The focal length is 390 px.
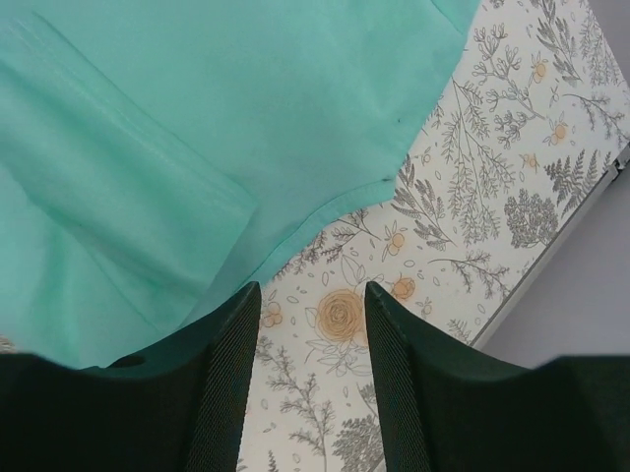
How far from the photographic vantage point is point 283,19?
0.816 ft

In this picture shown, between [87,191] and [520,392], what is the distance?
0.779ft

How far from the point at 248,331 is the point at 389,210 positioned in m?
0.193

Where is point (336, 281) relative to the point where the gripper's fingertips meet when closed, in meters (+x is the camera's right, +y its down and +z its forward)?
(0.016, 0.011, 0.132)

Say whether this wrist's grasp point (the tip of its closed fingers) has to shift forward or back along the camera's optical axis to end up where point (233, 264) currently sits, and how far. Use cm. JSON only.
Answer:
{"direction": "forward", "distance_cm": 10.3}

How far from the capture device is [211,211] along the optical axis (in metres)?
0.244

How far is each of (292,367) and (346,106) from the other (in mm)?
188

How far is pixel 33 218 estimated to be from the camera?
0.690 feet

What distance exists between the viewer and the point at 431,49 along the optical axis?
28.2 cm

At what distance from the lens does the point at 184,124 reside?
0.234 m

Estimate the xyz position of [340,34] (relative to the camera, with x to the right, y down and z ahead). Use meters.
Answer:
(0.017, -0.140, 0.262)

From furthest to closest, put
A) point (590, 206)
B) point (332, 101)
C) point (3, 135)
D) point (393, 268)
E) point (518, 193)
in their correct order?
point (590, 206) > point (518, 193) > point (393, 268) > point (332, 101) > point (3, 135)

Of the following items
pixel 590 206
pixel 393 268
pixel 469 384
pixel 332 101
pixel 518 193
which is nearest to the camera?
pixel 469 384

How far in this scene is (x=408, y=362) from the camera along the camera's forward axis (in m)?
0.080

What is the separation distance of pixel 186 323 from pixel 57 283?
2.98 inches

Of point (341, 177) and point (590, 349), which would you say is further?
point (590, 349)

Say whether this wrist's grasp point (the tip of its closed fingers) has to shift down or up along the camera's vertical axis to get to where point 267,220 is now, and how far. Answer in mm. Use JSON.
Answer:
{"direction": "up", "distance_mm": 32}

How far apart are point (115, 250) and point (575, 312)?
0.369m

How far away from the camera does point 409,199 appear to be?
0.975 ft

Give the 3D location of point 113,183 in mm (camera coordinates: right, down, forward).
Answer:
(-117, -33, 223)

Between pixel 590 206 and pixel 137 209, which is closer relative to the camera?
pixel 137 209

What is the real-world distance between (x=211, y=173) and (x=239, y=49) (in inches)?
3.14

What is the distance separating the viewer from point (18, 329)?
21.3 centimetres

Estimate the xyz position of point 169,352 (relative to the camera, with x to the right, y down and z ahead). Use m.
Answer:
(-0.030, 0.023, 0.080)

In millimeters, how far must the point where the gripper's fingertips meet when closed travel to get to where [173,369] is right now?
85

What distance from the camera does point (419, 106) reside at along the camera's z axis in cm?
28.3
